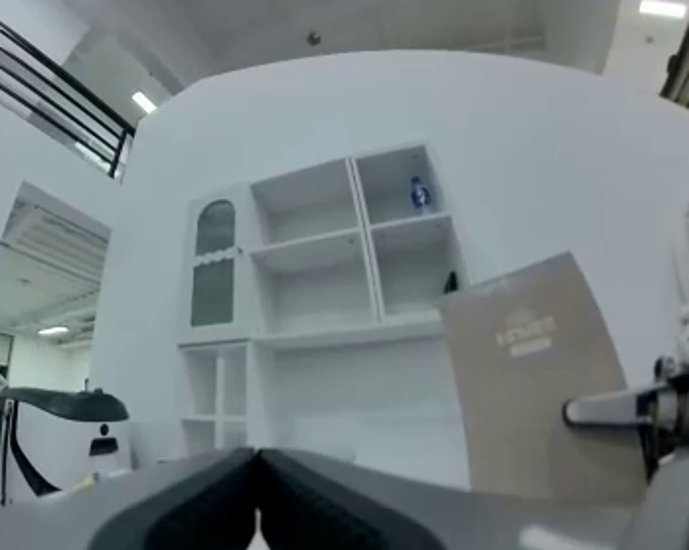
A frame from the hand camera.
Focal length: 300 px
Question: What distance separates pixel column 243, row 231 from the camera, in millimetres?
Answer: approx. 1083 millimetres

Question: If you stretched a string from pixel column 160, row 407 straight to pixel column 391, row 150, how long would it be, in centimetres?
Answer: approx. 159.0 centimetres

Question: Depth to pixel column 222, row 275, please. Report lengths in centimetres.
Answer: approx. 103.1 centimetres

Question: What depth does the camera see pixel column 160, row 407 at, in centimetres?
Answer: approx. 122.8 centimetres

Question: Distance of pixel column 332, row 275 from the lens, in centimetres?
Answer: approx. 124.0 centimetres

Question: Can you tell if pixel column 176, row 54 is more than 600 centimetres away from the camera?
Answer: no

